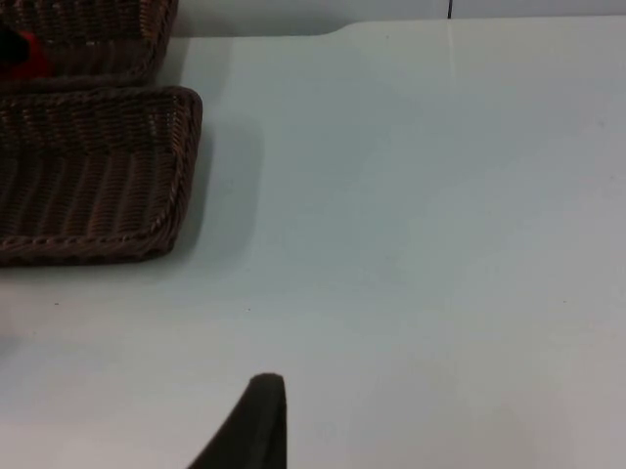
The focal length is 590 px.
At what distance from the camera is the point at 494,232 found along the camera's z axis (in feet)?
1.646

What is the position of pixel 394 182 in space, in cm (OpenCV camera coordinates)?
(7.6, -6.4, 54.7)

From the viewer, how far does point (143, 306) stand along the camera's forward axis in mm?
479

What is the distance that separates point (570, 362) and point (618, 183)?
0.194 metres

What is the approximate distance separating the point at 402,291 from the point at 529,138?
220mm

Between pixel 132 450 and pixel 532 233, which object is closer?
pixel 132 450

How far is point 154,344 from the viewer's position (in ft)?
1.496

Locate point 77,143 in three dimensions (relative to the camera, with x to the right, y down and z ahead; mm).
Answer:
(-226, -105, 580)

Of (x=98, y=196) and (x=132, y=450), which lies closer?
(x=132, y=450)

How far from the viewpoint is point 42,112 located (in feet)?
1.853

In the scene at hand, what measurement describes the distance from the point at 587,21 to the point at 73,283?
0.622m

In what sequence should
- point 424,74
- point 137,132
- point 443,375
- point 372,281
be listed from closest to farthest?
point 443,375, point 372,281, point 137,132, point 424,74

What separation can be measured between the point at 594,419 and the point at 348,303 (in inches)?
7.31

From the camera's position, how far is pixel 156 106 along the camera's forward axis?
555 millimetres

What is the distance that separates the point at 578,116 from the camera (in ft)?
1.924

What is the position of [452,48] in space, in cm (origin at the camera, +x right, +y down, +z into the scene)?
(15.8, -22.9, 67.6)

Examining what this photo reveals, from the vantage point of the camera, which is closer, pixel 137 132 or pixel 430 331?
pixel 430 331

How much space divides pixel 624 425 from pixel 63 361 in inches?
15.60

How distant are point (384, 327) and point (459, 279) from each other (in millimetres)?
75

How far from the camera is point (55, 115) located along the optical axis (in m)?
0.566

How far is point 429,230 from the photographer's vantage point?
0.508 m

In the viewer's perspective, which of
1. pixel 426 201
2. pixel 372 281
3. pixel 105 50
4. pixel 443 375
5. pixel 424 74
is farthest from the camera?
pixel 105 50

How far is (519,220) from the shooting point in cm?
50.8
